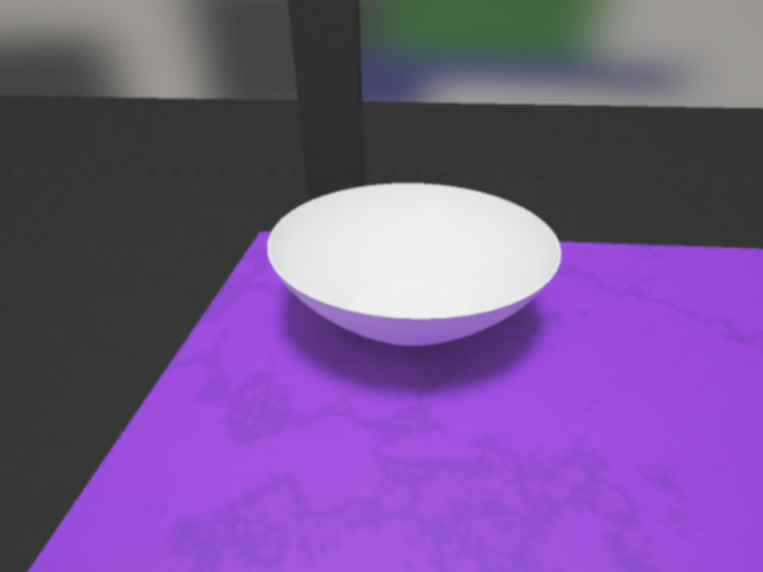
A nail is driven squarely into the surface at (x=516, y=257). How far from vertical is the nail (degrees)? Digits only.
50
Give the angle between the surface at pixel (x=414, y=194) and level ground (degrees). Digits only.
67
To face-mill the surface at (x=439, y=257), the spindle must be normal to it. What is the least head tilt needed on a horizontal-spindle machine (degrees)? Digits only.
48
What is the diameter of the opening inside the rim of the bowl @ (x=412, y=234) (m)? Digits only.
0.241
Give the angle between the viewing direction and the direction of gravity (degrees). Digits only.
58
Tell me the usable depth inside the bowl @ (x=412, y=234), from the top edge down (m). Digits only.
0.077
